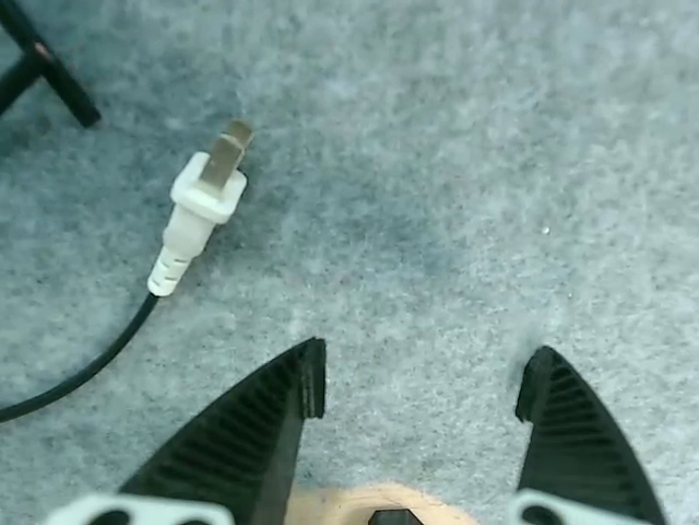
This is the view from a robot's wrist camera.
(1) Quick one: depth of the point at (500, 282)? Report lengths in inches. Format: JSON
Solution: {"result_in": 5.6}
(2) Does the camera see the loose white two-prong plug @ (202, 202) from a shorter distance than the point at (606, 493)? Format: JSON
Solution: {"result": false}
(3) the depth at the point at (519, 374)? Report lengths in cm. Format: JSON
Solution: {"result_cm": 15.4}
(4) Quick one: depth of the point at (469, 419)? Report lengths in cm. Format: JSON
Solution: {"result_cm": 16.2}
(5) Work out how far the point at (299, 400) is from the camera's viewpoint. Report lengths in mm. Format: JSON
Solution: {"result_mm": 113}
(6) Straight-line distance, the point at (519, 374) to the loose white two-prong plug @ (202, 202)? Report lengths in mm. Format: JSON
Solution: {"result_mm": 107}
